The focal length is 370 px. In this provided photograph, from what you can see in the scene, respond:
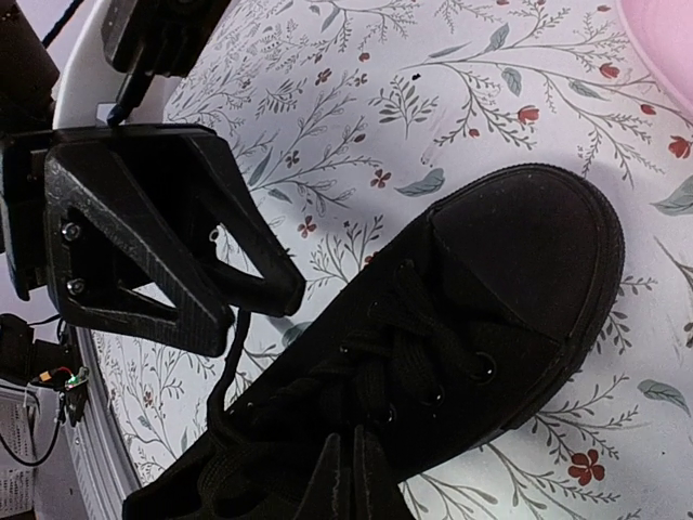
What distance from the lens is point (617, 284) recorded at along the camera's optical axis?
0.10 m

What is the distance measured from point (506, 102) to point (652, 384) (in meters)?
0.15

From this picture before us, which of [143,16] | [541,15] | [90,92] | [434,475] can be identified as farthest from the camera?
[541,15]

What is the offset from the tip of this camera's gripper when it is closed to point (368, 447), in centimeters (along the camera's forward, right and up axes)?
(-1.2, 0.4, 0.6)

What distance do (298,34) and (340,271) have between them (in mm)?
278

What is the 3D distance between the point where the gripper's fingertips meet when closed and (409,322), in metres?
0.04

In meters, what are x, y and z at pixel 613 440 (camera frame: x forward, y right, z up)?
(0.099, 0.097, -0.066)

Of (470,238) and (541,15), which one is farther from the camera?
(541,15)

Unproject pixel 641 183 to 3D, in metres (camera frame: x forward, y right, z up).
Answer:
(0.119, 0.123, 0.031)

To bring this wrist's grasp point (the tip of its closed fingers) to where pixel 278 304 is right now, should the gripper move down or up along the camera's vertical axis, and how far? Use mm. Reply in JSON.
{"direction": "up", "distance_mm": 37}

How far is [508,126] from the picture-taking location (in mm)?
165

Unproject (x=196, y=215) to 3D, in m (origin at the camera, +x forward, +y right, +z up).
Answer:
(0.139, -0.061, 0.017)

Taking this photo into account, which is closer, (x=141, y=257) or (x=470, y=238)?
(x=141, y=257)

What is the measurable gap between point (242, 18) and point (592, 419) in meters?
0.62

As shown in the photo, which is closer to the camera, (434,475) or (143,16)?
(143,16)

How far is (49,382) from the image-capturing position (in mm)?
376

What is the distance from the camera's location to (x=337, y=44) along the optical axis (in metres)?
0.28

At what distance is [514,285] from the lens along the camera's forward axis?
0.10 meters

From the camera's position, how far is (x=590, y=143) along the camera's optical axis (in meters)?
0.14

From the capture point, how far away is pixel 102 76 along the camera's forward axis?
11.0cm

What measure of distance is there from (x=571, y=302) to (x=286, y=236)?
17.6 cm

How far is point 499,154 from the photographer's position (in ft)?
0.54

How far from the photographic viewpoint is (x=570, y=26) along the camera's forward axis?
15.8 cm

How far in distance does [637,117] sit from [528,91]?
0.06m

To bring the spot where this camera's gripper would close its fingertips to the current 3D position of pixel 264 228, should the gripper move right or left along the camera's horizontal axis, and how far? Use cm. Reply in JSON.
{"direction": "left", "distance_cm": 2.9}

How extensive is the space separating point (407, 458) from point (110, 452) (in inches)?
14.41

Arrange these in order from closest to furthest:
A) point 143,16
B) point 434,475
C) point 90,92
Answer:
point 143,16, point 90,92, point 434,475
